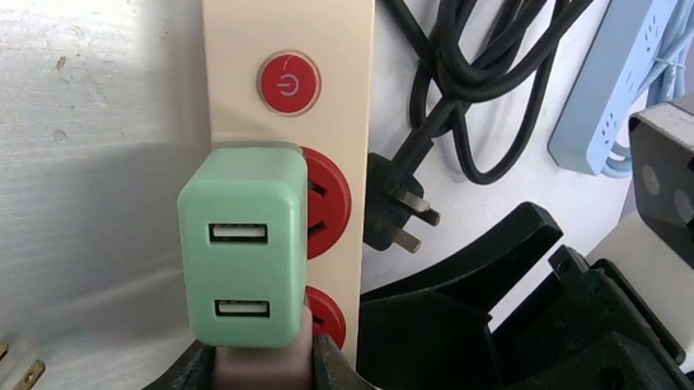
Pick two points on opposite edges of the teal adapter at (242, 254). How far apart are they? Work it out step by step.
True size ≈ 5.0 cm
Edge pixels: (242, 145), (242, 346)
Size in the image = 346 − 145 = 201 px
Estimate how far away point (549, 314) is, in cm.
17.1
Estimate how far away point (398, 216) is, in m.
0.216
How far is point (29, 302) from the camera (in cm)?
14.3
